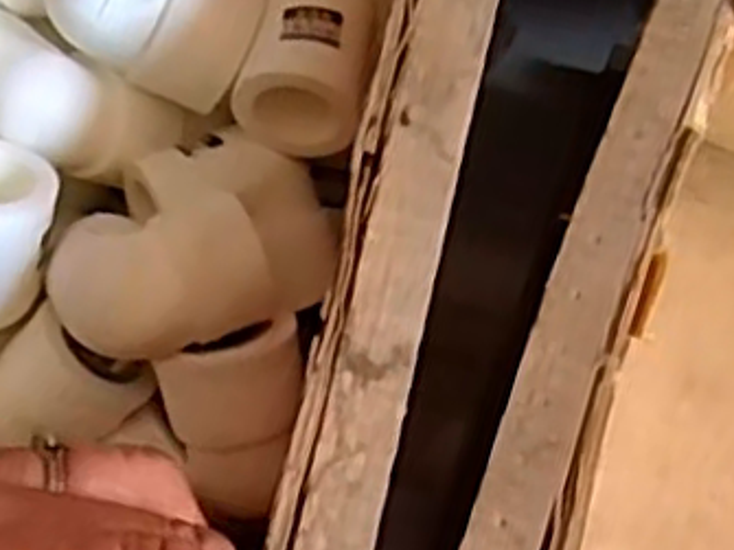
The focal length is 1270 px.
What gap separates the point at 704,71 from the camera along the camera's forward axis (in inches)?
11.24

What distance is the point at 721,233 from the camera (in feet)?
1.776

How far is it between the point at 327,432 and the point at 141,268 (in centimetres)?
9.3

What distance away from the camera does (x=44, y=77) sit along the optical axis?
1.133 ft

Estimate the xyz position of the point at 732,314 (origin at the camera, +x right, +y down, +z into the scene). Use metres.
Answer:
(0.149, 0.016, 0.527)

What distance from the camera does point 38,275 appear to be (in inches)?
13.46

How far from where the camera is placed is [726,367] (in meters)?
0.518

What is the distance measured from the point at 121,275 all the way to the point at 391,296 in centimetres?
9.4

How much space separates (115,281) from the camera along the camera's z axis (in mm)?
325

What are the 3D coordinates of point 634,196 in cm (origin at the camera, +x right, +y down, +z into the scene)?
(5.6, -1.7, 27.3)

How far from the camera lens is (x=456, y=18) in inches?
11.16

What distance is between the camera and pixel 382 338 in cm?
25.6

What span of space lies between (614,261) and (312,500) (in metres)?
0.081

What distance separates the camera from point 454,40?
281 mm

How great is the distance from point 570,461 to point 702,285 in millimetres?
299

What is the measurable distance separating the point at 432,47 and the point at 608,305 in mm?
68

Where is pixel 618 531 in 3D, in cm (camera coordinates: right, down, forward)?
(9.7, 9.9, 49.6)

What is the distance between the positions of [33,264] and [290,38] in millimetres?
91
